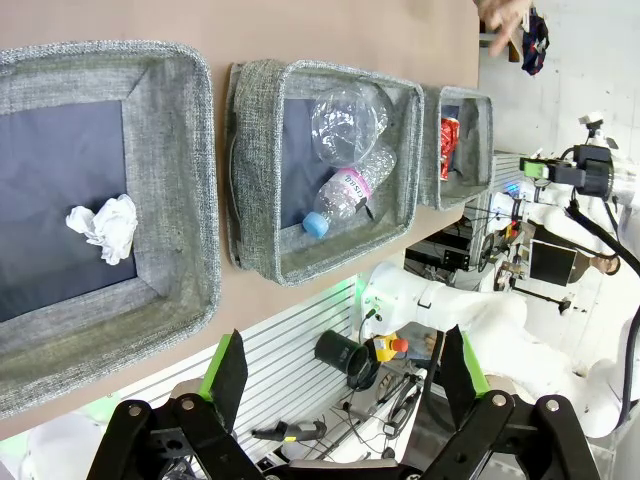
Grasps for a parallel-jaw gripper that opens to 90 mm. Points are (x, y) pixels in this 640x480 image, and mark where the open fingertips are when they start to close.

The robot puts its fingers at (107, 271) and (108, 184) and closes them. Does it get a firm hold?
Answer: Yes

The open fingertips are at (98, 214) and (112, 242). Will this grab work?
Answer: No

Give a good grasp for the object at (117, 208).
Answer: [[86, 191], [124, 262]]

